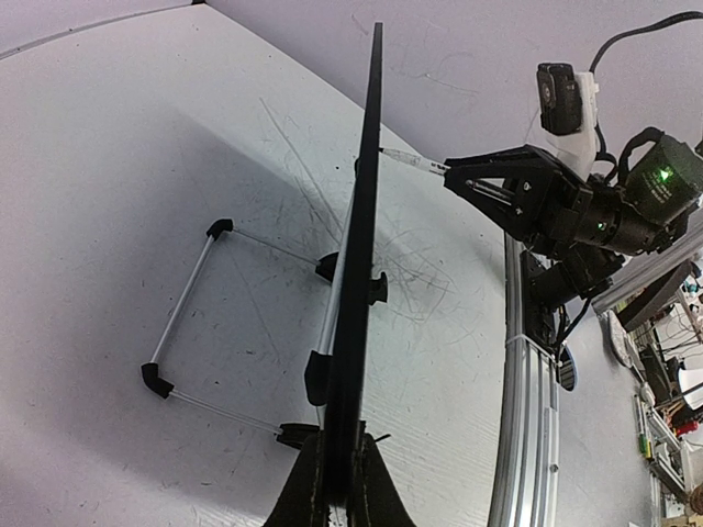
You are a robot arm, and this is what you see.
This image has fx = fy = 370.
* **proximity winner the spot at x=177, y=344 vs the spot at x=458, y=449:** The spot at x=177, y=344.
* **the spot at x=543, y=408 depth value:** 40.0 centimetres.
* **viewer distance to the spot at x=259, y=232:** 33.5 centimetres.
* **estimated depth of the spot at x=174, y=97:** 37.2 centimetres.
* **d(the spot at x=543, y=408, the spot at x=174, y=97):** 58.3 centimetres.
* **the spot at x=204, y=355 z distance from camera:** 24.5 centimetres.
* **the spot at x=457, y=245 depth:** 51.5 centimetres.
